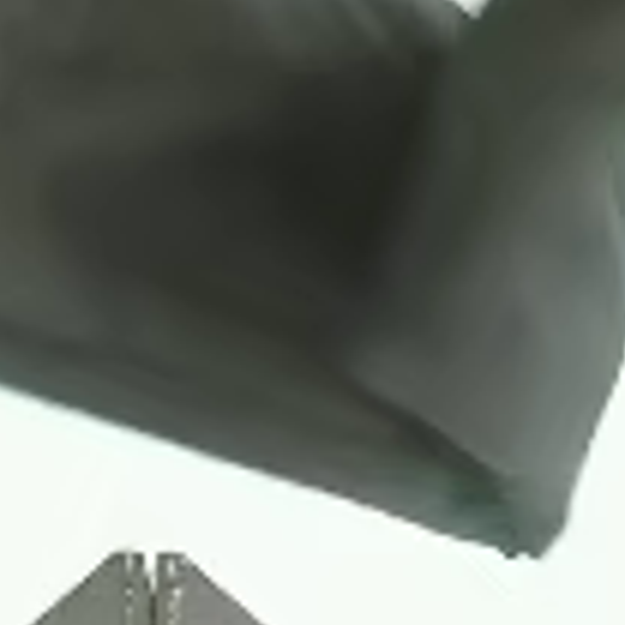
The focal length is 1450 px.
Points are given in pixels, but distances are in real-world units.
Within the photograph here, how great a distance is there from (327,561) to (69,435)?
0.342 ft

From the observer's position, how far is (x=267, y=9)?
1.419ft

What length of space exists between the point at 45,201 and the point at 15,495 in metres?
0.080

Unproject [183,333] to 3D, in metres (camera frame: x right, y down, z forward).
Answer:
(-0.037, 0.006, 0.417)

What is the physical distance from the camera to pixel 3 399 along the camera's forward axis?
38.4 cm

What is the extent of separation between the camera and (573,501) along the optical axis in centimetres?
53.4

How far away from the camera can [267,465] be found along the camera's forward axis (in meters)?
0.441

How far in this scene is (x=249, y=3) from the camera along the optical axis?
0.429 metres

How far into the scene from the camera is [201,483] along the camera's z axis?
0.426m

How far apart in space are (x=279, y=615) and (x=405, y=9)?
194 mm

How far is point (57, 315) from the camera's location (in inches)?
15.42

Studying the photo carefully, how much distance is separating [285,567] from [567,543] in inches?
5.30

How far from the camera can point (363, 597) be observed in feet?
1.530

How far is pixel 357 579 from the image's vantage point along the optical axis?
0.464m

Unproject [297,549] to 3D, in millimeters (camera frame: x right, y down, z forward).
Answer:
(-5, 74, 449)

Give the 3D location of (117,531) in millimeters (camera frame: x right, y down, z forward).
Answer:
(-55, 62, 405)
